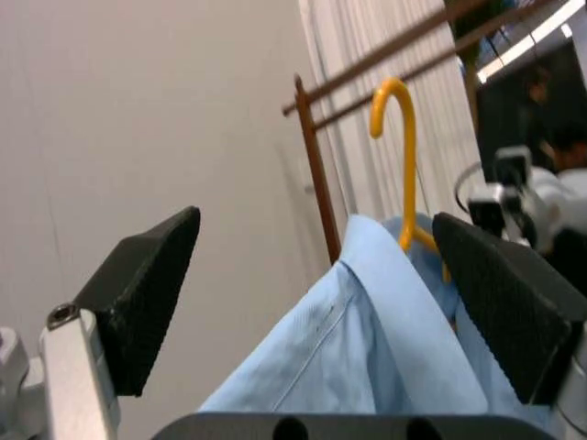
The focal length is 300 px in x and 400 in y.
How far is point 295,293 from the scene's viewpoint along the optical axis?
100.8 cm
